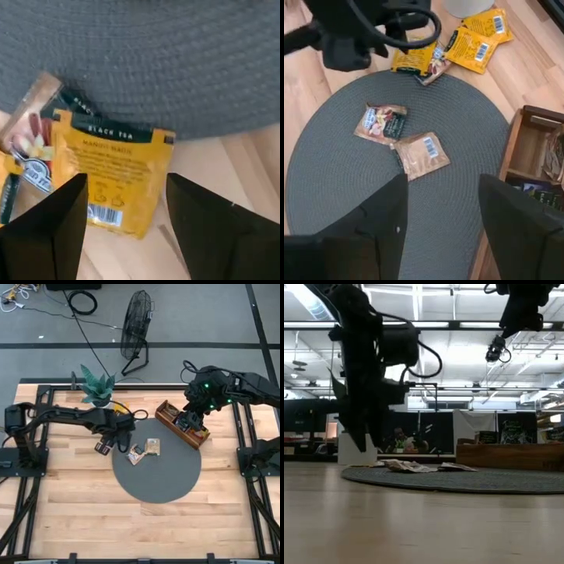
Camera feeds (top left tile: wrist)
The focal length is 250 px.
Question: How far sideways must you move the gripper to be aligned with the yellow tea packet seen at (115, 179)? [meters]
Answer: Left 0.005m.

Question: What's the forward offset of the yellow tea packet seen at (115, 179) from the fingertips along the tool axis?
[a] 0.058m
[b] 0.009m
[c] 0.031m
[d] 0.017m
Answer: c

